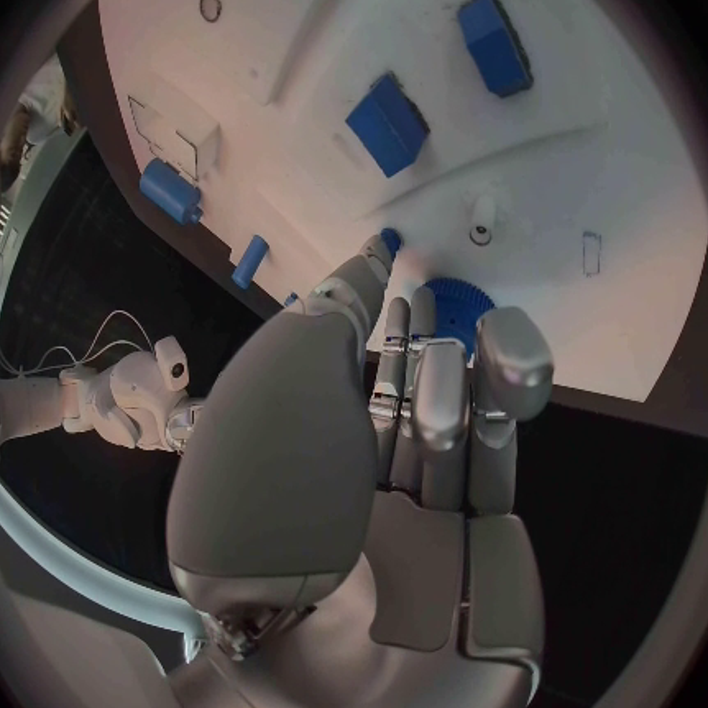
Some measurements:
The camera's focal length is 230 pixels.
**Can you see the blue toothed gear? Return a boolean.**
True

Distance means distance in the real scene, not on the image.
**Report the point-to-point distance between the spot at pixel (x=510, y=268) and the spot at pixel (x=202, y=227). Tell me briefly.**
Straight line: 33.1cm.

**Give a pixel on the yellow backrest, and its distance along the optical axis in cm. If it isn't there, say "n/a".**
n/a

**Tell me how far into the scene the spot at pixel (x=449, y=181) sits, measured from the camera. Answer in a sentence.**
It's 8.6cm away.

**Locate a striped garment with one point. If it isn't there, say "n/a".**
n/a

